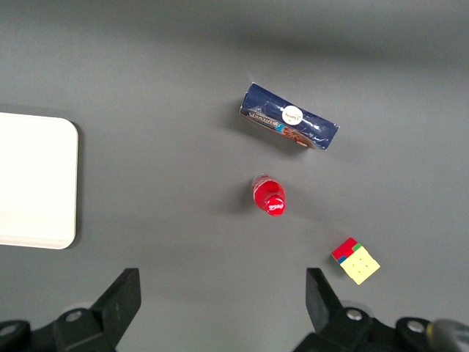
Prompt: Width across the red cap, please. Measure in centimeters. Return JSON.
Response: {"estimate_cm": 2.6}

